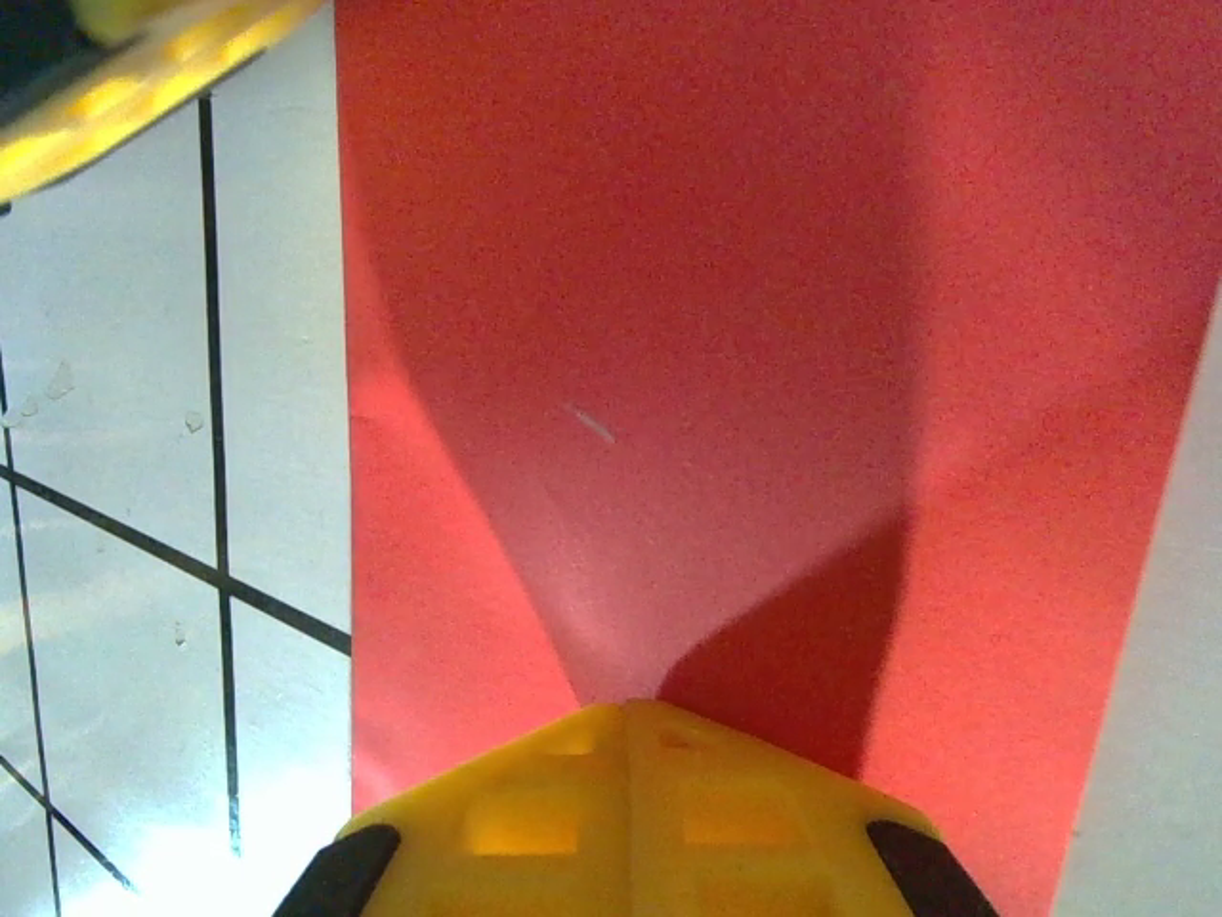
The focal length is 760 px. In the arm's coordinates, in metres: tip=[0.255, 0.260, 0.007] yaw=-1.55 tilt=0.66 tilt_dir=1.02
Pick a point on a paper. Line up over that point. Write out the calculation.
Paper: at (726, 287)
Spot straight below the gripper: (635, 738)
Gap right in the image ≈ 0.014 m
Gap up in the image ≈ 0.054 m
Image right, in the arm's axes = (cos(yaw), sin(yaw)) = (cos(-1.55), sin(-1.55)) = (0.021, -1.000)
Image up, in the arm's axes = (-sin(yaw), cos(yaw)) = (1.000, 0.021)
Move = gap right × image right + gap up × image up = 0.014 × (0.021, -1.000) + 0.054 × (1.000, 0.021) = (0.054, -0.013) m
Target = tip + move = (0.255, 0.260) + (0.054, -0.013) = (0.309, 0.247) m
Length of the move = √(0.054² + (-0.013)²) = 0.056 m
Already lined up (within 0.02 m)? 0.056 ≥ 0.02, so no
